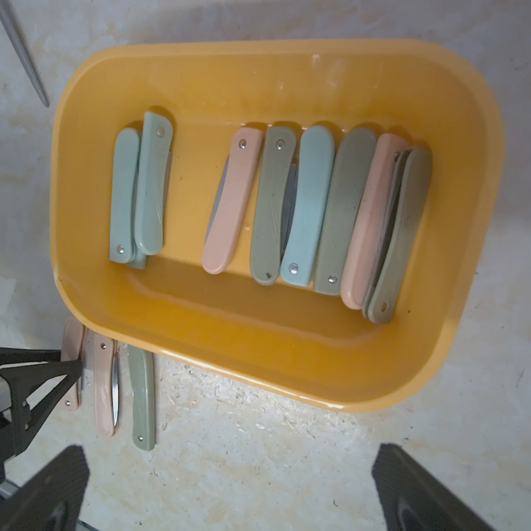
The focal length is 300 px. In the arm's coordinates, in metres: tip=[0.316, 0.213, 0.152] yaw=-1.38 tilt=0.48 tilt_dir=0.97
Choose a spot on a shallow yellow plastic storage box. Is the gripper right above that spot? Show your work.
Shallow yellow plastic storage box: at (279, 336)
Where the gripper would land: (298, 326)
Gap right in the picture ≈ -0.013 m
Gap up in the picture ≈ -0.007 m
Picture right, in the arm's axes = (cos(yaw), sin(yaw)) = (cos(-1.38), sin(-1.38)) = (0.190, -0.982)
Picture up, in the arm's axes = (-sin(yaw), cos(yaw)) = (0.982, 0.190)
Move = gap right · picture right + gap up · picture up = -0.013 · (0.190, -0.982) + (-0.007) · (0.982, 0.190) = (-0.009, 0.011) m
Goal = tip + move = (0.316, 0.213) + (-0.009, 0.011) = (0.307, 0.224) m
Length of the move = √((-0.009)² + 0.011²) = 0.014 m
Lined up (within 0.02 m)? 0.014 < 0.02, so yes
